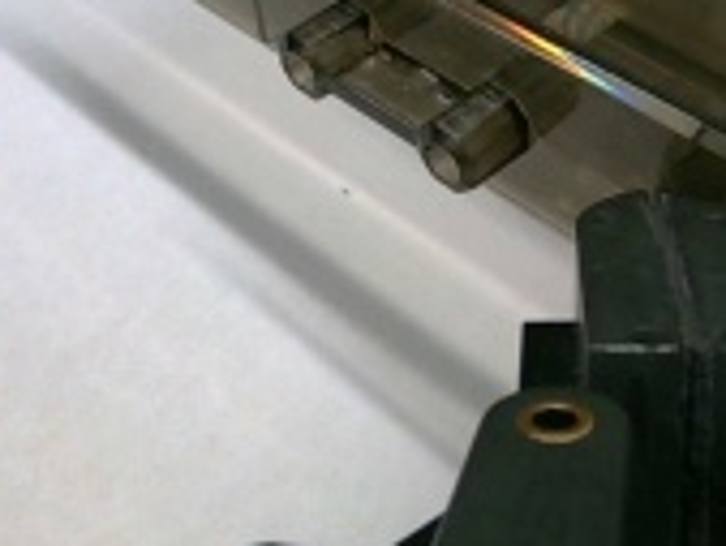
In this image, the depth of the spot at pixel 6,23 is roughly 22.2 centimetres.
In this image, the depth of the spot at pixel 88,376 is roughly 16.1 centimetres.
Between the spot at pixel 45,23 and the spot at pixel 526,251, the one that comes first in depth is the spot at pixel 526,251.
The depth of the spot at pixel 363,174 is 18.3 centimetres.
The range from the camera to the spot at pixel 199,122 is 19.7 centimetres.
